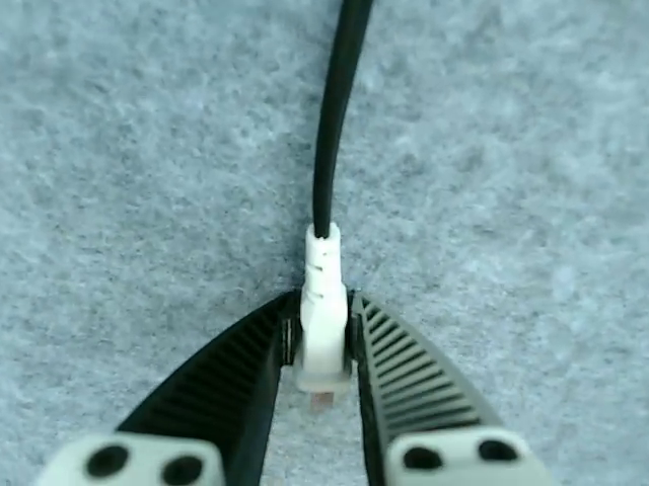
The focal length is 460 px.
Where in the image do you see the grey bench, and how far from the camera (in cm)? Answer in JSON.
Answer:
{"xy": [123, 152], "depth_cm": 9.7}

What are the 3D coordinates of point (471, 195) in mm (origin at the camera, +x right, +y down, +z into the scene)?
(31, -10, 96)

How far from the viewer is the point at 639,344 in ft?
0.395

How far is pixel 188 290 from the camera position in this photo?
0.123 meters

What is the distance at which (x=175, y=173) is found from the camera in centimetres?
10.0

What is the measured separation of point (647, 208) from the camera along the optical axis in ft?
0.308

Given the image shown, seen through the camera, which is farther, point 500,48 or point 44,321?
point 44,321

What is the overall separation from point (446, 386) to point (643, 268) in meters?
0.055

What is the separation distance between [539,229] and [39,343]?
5.81 inches

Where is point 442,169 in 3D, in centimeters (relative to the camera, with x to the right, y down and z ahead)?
(2.4, -1.5, 9.3)

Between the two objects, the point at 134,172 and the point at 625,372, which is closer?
the point at 134,172

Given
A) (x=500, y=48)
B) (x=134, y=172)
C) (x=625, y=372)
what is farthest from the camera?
(x=625, y=372)

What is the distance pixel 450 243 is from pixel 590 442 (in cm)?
10.2

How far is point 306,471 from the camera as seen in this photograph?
7.34 inches

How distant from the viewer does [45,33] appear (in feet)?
0.272

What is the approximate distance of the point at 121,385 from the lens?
15.5 cm

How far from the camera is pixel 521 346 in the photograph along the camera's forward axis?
125 millimetres

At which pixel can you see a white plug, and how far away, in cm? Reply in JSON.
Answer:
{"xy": [325, 267], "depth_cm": 10.3}

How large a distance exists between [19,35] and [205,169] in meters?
0.040
